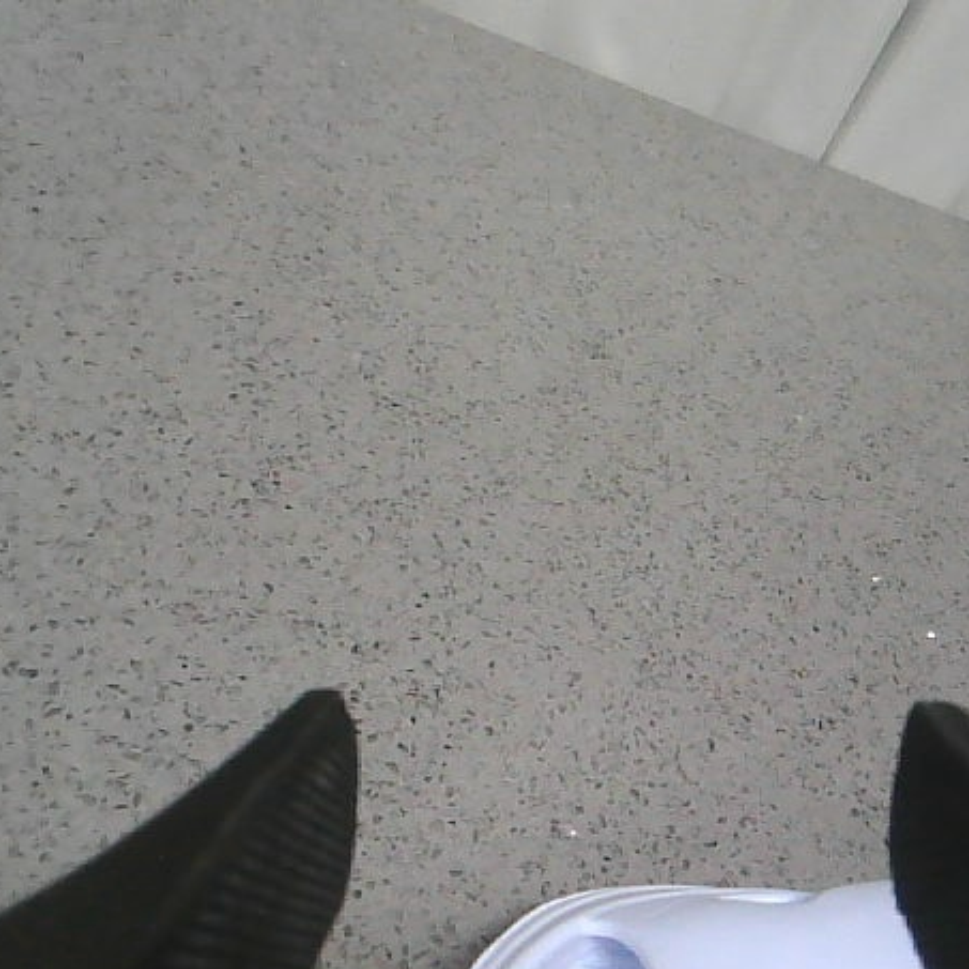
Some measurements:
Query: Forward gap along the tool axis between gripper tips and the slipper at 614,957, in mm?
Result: 85mm
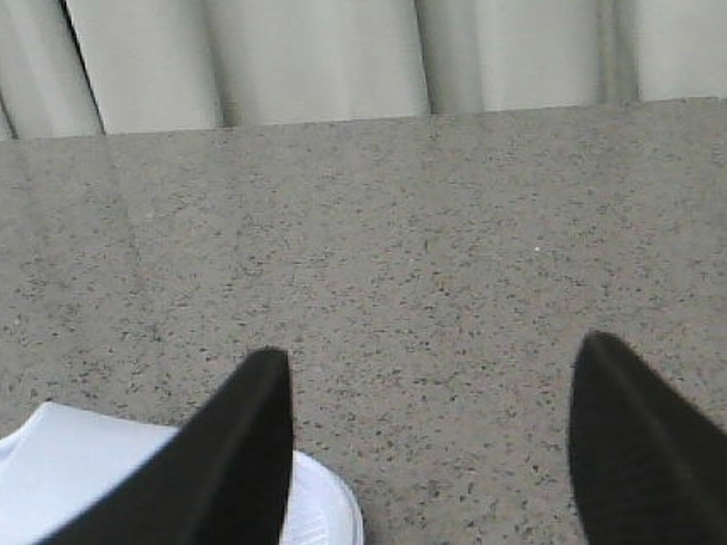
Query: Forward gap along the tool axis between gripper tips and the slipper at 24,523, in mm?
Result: 116mm
